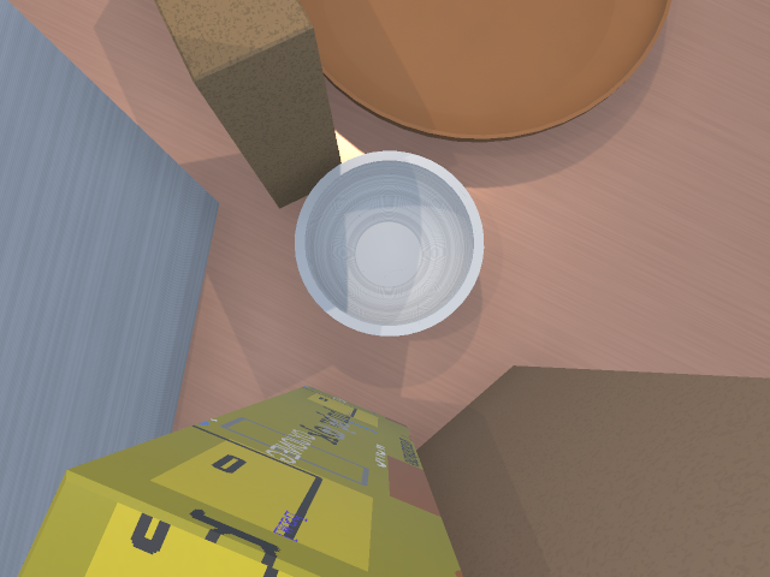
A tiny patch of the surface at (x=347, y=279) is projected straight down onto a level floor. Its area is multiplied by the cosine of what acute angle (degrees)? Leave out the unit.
38

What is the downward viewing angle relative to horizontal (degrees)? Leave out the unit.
82

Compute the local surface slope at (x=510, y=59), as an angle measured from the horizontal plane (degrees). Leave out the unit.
0

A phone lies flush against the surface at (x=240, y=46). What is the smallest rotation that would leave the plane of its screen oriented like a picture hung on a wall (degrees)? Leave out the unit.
90

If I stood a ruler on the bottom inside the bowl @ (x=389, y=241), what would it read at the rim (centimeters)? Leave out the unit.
2.9

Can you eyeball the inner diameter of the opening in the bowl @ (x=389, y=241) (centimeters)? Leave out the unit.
7.6

